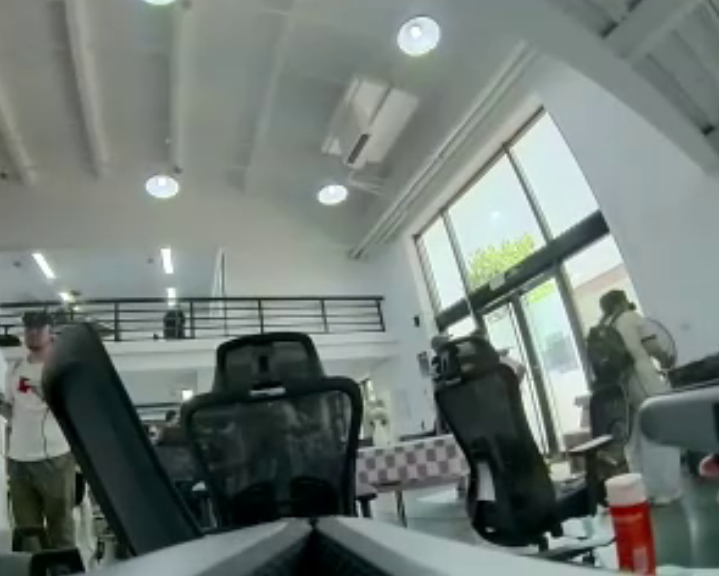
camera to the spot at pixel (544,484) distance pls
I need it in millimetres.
It's roughly 1145 millimetres from the lens.
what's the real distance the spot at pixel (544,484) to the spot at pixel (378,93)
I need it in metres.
4.800 metres
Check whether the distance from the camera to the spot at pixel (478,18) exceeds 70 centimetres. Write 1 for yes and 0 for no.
1
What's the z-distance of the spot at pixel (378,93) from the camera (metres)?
The spot at pixel (378,93) sits about 4.679 metres away.
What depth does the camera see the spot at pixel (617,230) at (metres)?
Around 3.386 metres.
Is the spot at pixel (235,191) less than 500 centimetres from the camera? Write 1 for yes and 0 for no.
0
